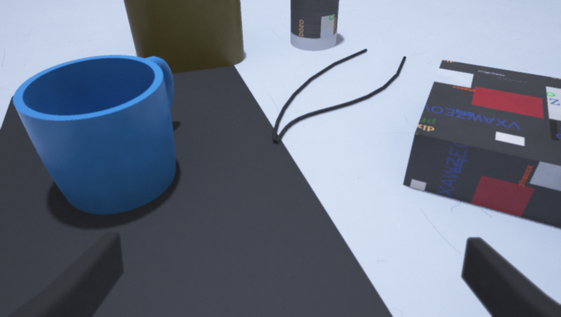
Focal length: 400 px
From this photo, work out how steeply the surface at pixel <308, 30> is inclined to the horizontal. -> 90 degrees
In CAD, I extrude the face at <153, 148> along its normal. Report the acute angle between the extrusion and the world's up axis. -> 87 degrees
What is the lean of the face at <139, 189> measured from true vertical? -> 6 degrees
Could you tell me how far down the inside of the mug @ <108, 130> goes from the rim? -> 0.073 m
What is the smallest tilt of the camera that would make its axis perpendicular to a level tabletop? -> 52 degrees
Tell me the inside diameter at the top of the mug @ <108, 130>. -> 0.076 m
